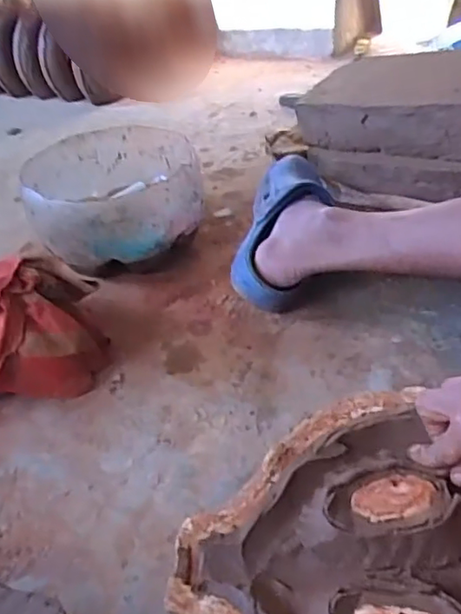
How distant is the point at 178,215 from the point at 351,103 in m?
0.30

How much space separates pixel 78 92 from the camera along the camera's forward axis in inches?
52.81

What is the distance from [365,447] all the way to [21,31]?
4.199ft

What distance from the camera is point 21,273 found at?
60.2cm

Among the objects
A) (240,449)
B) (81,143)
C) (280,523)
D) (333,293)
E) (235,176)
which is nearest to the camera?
(280,523)

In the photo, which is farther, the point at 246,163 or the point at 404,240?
the point at 246,163

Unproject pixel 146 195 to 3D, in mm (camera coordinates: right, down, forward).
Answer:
(-102, -134, 708)

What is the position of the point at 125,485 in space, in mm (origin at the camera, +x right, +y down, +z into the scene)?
(-95, 162, 530)

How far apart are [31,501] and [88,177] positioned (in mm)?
529

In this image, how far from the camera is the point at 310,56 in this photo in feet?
4.78

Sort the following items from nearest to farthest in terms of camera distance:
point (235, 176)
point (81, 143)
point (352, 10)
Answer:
1. point (81, 143)
2. point (235, 176)
3. point (352, 10)

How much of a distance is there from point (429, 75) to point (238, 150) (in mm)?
362

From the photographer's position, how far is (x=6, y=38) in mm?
1347

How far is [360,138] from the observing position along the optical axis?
0.85 metres

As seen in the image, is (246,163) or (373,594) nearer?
(373,594)

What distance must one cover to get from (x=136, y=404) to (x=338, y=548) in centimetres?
26.8

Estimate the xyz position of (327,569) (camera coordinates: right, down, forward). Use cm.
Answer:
(6.8, 18.2, 40.4)

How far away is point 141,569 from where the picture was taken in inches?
18.30

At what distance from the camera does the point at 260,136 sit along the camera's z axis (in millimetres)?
1110

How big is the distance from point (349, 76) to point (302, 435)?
0.67m

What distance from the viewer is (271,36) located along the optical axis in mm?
1460

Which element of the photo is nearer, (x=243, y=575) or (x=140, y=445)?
(x=243, y=575)

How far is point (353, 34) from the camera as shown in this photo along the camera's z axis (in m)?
1.50
